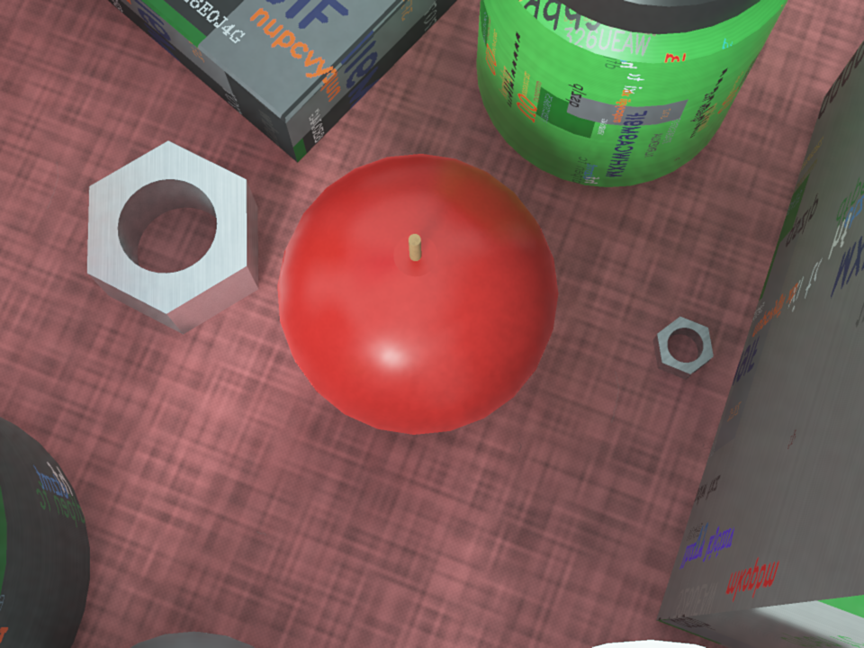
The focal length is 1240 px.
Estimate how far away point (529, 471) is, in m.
0.30
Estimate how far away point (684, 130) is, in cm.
29.0
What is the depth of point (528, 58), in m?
0.27
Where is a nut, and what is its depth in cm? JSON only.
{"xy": [695, 335], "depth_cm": 30.9}
